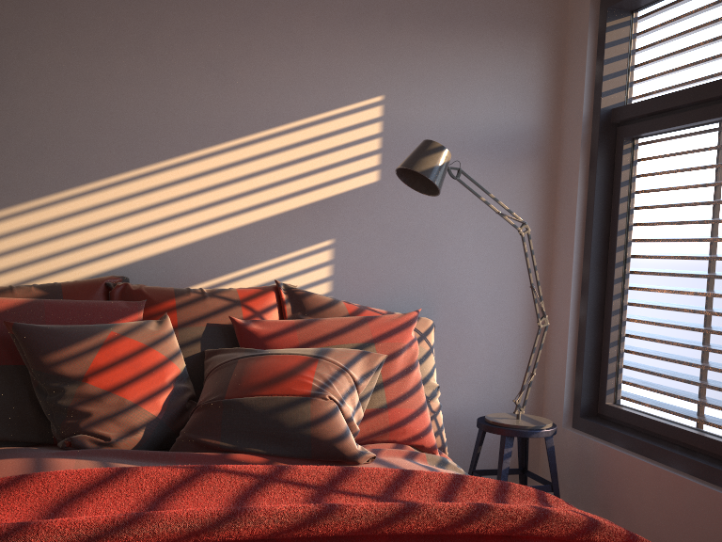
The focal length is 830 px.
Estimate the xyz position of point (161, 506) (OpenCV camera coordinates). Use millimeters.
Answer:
(-434, 512, 1780)

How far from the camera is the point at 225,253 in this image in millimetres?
3546

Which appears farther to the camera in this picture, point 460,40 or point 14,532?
point 460,40

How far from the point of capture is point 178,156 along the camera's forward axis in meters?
3.48

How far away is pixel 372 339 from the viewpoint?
3.09m

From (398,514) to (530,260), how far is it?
245 centimetres

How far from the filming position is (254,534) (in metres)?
1.58

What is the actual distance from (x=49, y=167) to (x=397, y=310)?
5.23 feet

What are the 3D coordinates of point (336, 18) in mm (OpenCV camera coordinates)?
(-109, -1089, 3652)

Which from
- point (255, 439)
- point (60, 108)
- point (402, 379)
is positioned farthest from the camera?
point (60, 108)

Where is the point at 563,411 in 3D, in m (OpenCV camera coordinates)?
(0.93, 0.65, 3.81)

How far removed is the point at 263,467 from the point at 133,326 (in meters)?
1.12

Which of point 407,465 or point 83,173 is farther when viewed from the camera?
point 83,173

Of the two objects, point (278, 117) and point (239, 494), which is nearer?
point (239, 494)

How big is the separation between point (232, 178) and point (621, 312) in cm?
181

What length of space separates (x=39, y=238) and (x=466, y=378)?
1974mm

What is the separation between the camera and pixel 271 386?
2.61 meters

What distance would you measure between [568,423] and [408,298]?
3.08 ft

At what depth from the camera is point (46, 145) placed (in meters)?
3.33

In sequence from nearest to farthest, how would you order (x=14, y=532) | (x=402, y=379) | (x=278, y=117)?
(x=14, y=532)
(x=402, y=379)
(x=278, y=117)

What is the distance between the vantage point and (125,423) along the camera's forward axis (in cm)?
254

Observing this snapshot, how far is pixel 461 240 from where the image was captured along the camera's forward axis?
152 inches

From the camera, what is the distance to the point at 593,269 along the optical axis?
376cm
